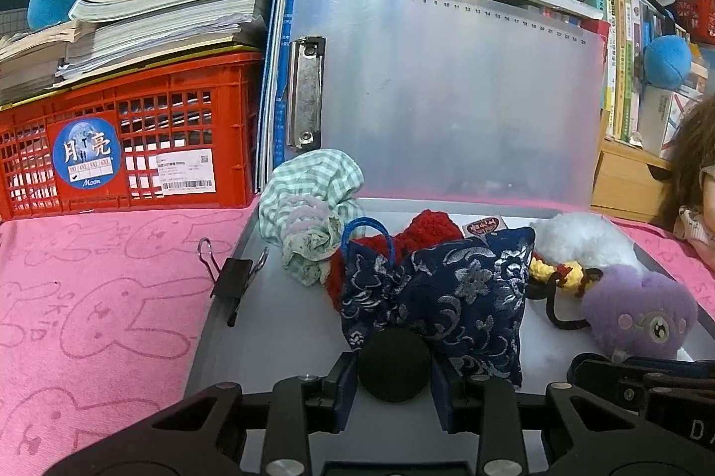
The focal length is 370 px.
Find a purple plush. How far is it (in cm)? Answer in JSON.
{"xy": [636, 314], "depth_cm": 18.2}
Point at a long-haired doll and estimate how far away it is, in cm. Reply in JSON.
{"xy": [711, 213], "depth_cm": 32.1}
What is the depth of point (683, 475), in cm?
4.5
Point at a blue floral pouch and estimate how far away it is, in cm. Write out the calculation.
Location: (460, 293)
Endpoints: (342, 290), (524, 306)
Size in the image = √((524 − 342)² + (306 − 290)²) = 183 px
Real size ≈ 8.1 cm
Depth = focal length × real size / size in the image = 370 × 8.1 / 183 = 16.4 cm
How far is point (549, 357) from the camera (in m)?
0.19
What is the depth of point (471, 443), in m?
0.15
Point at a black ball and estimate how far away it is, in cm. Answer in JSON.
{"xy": [393, 365], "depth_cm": 14.8}
